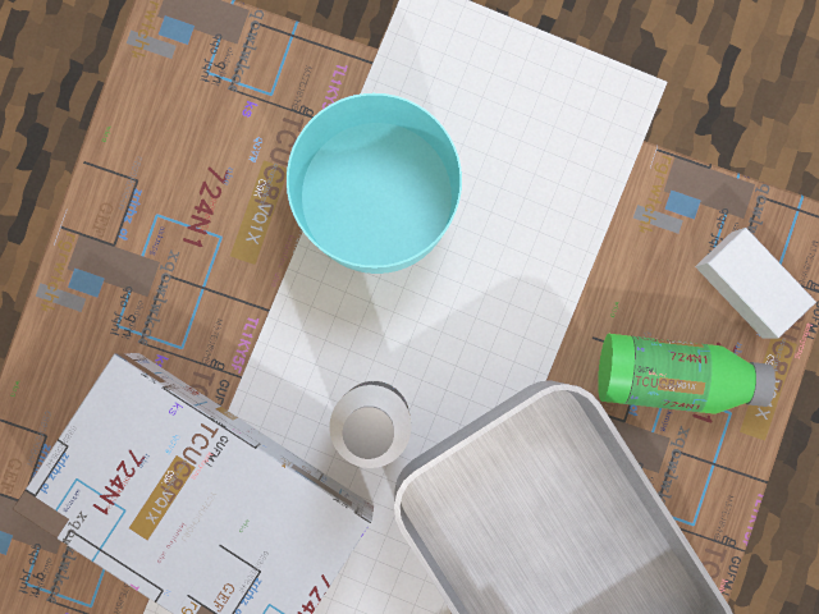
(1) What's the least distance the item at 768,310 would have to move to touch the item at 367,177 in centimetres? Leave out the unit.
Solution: 18
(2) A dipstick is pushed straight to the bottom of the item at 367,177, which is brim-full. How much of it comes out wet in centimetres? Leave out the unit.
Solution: 8
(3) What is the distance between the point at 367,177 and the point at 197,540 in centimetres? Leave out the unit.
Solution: 28
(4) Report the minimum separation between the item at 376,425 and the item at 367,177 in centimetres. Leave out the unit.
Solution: 8
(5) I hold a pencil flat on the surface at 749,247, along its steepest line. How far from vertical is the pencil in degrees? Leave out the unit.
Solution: 90
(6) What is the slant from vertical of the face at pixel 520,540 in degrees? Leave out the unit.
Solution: 90
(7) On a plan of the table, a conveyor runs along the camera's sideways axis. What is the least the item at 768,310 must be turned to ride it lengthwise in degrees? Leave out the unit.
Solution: 47
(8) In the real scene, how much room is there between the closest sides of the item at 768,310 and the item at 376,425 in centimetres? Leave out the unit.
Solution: 23
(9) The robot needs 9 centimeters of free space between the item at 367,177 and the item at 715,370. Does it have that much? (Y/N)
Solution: Y
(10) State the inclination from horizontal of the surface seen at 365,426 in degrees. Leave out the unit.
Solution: 0
